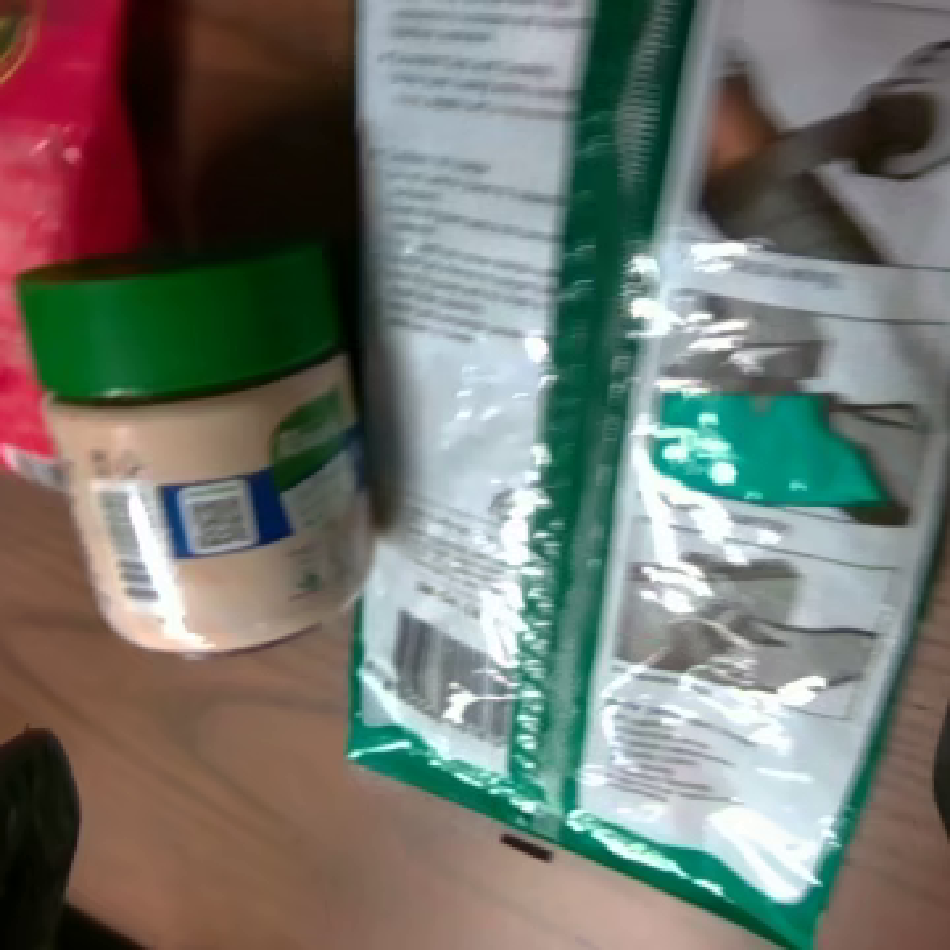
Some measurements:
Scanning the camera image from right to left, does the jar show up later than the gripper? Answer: Yes
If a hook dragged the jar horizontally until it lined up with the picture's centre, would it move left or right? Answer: Right
